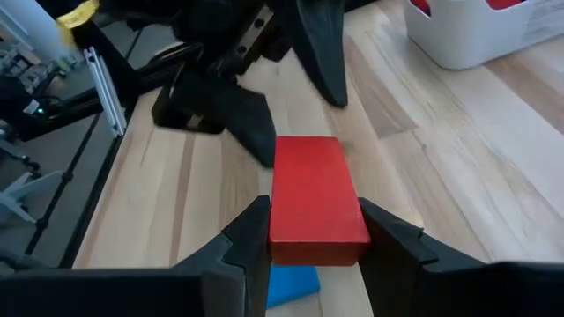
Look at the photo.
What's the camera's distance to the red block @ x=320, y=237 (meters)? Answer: 0.084 m
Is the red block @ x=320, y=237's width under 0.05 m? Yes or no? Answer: yes
